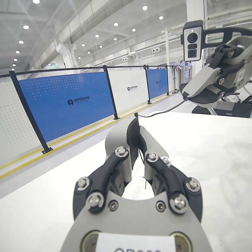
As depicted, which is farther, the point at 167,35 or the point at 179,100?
the point at 167,35

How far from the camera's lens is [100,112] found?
7.946ft

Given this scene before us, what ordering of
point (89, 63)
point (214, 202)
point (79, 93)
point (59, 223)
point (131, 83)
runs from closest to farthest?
point (214, 202)
point (59, 223)
point (79, 93)
point (131, 83)
point (89, 63)

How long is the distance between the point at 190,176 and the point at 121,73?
2822 mm

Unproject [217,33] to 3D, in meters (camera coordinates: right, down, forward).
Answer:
(0.163, -0.169, 0.180)

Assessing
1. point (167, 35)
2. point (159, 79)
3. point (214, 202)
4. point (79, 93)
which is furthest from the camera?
point (167, 35)

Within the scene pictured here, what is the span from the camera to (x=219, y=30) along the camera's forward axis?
17.4cm

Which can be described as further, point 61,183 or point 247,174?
point 61,183

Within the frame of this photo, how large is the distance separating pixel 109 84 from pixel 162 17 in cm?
443.6

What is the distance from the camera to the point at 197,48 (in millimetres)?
202

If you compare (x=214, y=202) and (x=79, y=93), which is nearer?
(x=214, y=202)

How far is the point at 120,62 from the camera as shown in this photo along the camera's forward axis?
560.0cm

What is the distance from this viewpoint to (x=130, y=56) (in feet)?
17.718

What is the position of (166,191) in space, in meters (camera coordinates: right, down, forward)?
(0.024, 0.038, 0.064)

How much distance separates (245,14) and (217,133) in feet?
20.279

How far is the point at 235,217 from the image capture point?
0.156m

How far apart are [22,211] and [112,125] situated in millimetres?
2168

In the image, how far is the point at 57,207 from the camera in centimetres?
24.9

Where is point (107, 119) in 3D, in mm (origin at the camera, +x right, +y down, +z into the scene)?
(-436, -157, 2775)

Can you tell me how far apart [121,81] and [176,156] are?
2.719m

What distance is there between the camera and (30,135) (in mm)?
1644

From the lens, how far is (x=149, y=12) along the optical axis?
13.818 ft

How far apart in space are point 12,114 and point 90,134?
1.106 m
